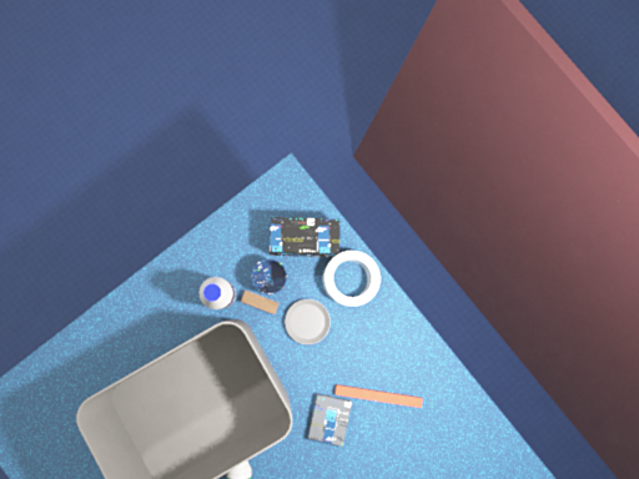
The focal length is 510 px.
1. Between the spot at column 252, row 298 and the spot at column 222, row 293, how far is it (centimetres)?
12 cm.
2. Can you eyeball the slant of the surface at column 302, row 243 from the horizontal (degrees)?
0°.
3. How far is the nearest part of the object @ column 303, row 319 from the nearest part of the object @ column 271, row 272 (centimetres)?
4 cm.
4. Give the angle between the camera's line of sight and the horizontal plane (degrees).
81°.
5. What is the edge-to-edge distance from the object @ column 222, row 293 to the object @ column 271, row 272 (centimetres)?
4 cm.
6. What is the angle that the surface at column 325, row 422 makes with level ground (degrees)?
0°.
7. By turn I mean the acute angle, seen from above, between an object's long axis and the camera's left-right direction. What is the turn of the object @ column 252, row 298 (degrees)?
20°.
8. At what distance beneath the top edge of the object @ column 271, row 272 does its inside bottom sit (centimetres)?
6 cm.
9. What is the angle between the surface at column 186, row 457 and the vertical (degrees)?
90°.
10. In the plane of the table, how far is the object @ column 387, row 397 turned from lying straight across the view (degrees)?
8°.
